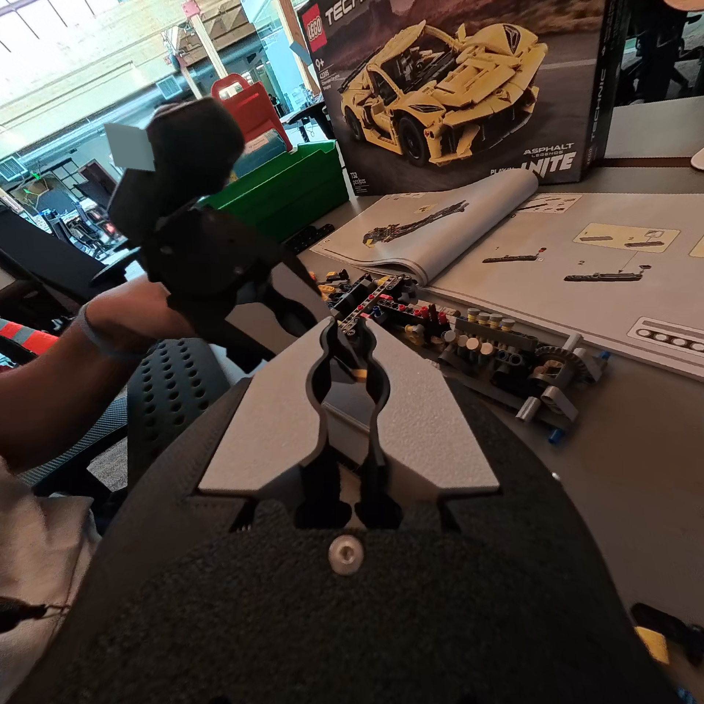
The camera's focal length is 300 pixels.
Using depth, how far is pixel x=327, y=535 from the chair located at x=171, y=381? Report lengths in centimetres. 33 cm
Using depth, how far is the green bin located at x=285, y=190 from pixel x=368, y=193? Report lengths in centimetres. 15 cm
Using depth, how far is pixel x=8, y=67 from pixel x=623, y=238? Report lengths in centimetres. 708 cm
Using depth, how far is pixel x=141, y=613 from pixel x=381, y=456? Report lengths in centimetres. 5 cm
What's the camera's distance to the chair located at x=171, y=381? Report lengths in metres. 0.32 m
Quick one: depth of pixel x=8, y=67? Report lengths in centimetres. 393 cm
